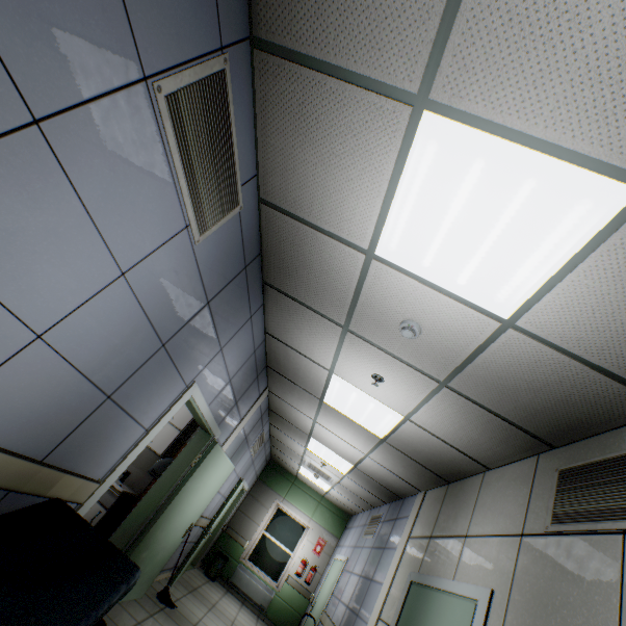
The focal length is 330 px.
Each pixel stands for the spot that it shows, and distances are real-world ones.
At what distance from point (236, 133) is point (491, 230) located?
5.25 feet

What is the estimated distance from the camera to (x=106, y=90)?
1315 millimetres

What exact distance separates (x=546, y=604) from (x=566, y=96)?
2.76 metres

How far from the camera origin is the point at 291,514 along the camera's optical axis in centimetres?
1008

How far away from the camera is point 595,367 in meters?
2.03

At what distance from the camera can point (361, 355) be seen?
3.37 metres

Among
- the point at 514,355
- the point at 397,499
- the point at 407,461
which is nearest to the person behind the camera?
the point at 514,355

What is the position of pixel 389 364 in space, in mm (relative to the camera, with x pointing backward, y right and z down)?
(-3210, 736, 498)

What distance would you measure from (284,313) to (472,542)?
9.44 ft

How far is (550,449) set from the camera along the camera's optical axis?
280 centimetres

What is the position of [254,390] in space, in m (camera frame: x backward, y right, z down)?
(-5.23, -0.93, 1.22)

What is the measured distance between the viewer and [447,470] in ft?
13.6

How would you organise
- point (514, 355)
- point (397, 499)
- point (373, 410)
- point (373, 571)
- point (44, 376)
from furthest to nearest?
point (397, 499) > point (373, 571) > point (373, 410) > point (514, 355) > point (44, 376)

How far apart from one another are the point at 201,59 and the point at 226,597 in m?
10.5

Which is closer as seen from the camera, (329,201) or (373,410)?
(329,201)

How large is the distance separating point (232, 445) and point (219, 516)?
224cm

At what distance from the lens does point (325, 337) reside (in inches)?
138

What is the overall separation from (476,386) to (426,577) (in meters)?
2.39

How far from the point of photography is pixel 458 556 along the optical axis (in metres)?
3.25

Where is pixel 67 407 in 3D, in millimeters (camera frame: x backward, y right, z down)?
(-1964, -1457, 558)

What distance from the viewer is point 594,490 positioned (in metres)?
2.14

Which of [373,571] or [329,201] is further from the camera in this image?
[373,571]

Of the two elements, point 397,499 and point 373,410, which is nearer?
point 373,410
